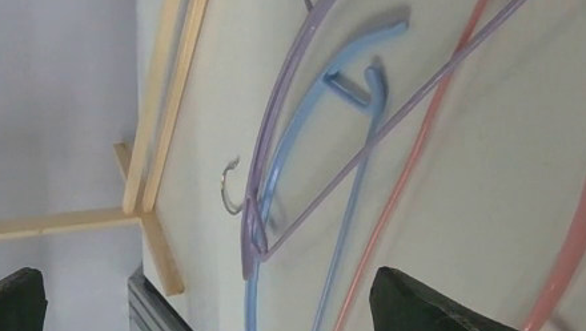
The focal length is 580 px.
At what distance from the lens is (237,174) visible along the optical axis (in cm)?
56.1

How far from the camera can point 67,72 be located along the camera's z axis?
81.8 cm

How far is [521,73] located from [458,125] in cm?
4.5

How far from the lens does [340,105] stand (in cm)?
41.8

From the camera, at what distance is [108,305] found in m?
0.933

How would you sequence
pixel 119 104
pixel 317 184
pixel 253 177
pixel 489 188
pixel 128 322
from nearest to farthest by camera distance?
pixel 489 188 → pixel 317 184 → pixel 253 177 → pixel 119 104 → pixel 128 322

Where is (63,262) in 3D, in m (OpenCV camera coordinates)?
(-0.368, 0.155, 0.874)

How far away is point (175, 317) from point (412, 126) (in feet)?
1.807

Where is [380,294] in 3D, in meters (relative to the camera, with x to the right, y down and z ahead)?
(0.021, 0.032, 0.143)

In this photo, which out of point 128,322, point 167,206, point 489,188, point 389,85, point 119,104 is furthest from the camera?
point 128,322

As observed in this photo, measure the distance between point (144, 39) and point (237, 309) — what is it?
0.391 m

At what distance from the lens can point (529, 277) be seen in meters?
0.299

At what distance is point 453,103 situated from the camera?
332 mm

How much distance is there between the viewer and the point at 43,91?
804 mm

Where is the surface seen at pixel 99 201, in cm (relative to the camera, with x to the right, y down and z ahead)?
(-31.0, 5.7, 88.5)

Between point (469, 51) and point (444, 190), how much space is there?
0.265ft

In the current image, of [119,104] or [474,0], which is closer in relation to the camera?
[474,0]

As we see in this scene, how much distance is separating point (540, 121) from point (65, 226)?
603mm

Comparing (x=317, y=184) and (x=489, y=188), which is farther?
(x=317, y=184)

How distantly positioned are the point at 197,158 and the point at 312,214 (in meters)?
0.223

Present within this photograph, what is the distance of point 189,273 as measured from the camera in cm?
69.3

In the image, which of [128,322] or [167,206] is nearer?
[167,206]

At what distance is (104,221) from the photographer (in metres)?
0.750
